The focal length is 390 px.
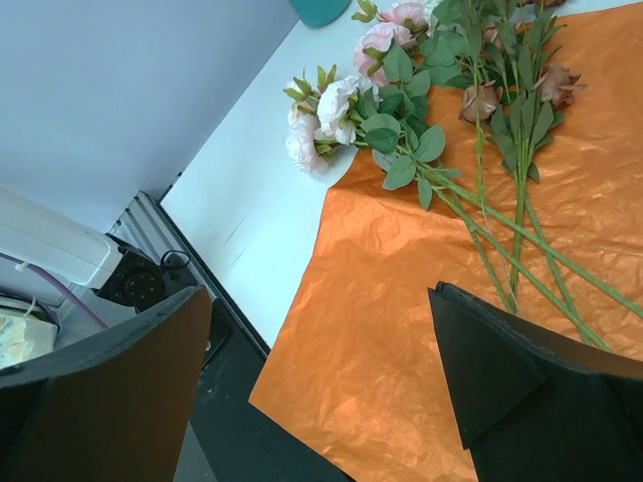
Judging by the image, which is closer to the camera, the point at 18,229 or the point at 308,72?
the point at 18,229

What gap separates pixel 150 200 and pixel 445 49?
0.568 metres

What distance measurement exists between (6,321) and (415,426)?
733mm

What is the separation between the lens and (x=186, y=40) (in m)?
0.664

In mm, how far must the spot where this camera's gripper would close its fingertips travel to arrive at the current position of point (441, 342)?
47

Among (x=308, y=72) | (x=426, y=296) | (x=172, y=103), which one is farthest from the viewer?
(x=172, y=103)

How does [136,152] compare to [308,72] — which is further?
[136,152]

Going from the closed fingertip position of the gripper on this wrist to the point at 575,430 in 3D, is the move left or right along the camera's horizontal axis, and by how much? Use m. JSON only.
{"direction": "right", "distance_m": 0.043}

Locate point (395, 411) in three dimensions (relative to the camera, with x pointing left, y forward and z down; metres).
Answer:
(-0.069, 0.370, 0.156)

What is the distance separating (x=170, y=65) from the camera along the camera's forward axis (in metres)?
0.670

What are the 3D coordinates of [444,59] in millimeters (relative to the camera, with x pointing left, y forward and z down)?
(-149, 478, -229)

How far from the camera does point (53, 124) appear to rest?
611 millimetres

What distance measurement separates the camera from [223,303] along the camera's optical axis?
1.759 ft

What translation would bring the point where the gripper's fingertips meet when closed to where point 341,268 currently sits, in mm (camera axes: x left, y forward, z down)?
(-23, 309, 8)

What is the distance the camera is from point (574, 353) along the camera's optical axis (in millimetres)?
79

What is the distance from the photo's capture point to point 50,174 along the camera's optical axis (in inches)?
25.50

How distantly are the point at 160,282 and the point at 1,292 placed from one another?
413mm

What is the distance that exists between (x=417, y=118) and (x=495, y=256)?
17.2cm

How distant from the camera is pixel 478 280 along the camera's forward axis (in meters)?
0.373

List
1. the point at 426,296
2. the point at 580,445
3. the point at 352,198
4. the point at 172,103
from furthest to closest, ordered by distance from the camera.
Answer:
the point at 172,103, the point at 352,198, the point at 426,296, the point at 580,445

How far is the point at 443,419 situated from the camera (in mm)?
346

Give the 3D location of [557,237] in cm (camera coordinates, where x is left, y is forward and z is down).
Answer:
(-21.1, 35.0, -0.8)

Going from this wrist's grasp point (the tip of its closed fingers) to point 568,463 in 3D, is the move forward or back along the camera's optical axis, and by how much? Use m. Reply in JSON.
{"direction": "back", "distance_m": 0.080}

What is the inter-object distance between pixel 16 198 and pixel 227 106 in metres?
0.470

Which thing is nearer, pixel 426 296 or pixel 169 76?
pixel 426 296

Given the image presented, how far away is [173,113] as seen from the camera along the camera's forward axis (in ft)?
2.357

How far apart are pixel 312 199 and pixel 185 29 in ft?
1.299
